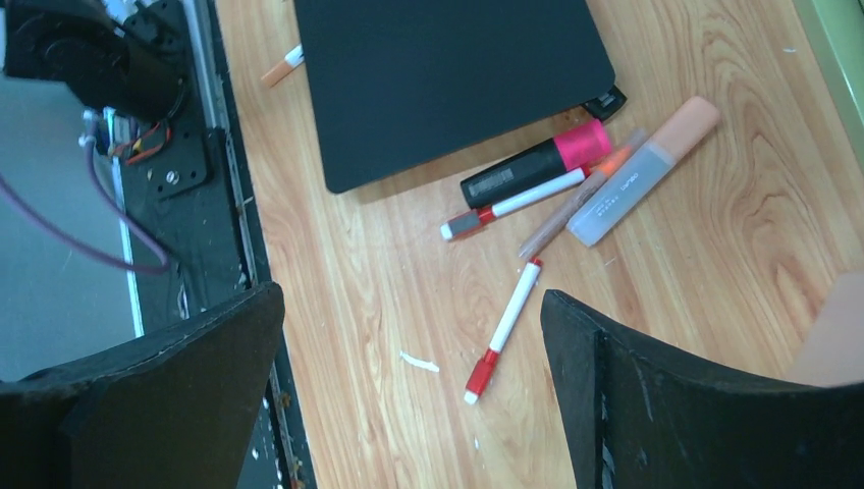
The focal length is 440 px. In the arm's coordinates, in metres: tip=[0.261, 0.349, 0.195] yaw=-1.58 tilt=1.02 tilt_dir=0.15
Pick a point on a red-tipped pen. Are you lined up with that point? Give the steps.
Red-tipped pen: at (502, 331)
Going straight down, the gripper lands at: (486, 294)
Offset right in the picture ≈ 0.012 m
Offset up in the picture ≈ -0.026 m
Picture right, in the arm's axes = (cos(yaw), sin(yaw)) = (cos(-1.58), sin(-1.58)) = (-0.009, -1.000)
Picture up, in the arm's axes = (-sin(yaw), cos(yaw)) = (1.000, -0.009)
Move = offset right × picture right + offset up × picture up = 0.012 × (-0.009, -1.000) + (-0.026) × (1.000, -0.009) = (-0.026, -0.012) m
Goal = tip + move = (0.261, 0.349) + (-0.026, -0.012) = (0.235, 0.337) m
Distance to move = √((-0.026)² + (-0.012)²) = 0.029 m
Lined up (within 0.02 m)? 0.029 ≥ 0.02, so no
